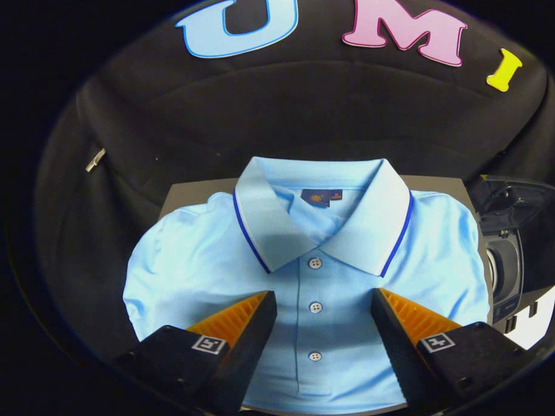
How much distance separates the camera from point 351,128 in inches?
23.35

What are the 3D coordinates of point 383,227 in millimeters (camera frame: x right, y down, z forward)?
(83, 17, 141)

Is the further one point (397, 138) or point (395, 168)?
point (395, 168)

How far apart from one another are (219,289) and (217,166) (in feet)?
2.405

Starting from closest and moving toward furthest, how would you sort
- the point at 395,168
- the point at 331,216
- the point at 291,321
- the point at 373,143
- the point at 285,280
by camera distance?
the point at 291,321 < the point at 285,280 < the point at 331,216 < the point at 373,143 < the point at 395,168

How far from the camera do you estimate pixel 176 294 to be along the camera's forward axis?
0.517 ft

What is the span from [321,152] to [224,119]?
0.381 metres

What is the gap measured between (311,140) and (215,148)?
1.185 ft

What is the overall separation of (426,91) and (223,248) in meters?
0.718

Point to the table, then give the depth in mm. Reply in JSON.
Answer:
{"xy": [190, 196], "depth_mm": 251}

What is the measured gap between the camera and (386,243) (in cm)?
13.4

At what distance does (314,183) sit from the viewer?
198 mm

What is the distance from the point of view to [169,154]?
721 millimetres

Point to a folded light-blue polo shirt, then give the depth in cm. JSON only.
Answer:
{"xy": [321, 278], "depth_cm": 13.7}

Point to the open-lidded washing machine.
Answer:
(506,269)

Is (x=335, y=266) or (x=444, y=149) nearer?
(x=335, y=266)

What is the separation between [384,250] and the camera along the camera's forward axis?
131 millimetres

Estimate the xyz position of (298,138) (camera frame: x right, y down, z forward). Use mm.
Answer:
(62, -280, 659)

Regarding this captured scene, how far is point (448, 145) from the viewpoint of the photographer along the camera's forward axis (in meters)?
0.559

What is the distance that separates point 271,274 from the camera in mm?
151
